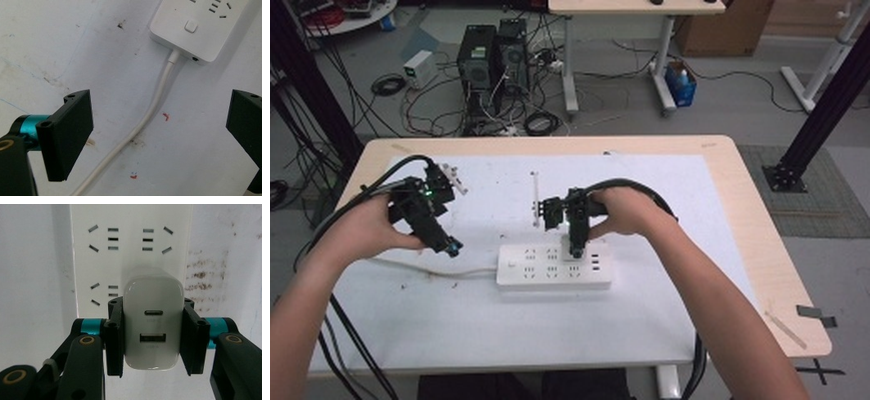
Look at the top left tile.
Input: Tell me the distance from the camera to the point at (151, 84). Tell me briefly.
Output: That's 0.238 meters.
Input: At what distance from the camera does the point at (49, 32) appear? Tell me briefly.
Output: The depth is 0.251 meters.
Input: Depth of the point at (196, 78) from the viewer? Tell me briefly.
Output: 0.229 meters from the camera.
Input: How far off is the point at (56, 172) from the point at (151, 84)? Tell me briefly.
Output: 0.178 meters or so.
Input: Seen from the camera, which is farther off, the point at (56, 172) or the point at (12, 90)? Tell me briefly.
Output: The farther one is the point at (12, 90).
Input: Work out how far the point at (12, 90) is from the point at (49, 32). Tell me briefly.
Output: About 0.098 meters apart.
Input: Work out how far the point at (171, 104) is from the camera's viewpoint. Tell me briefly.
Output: I'd say 0.236 meters.
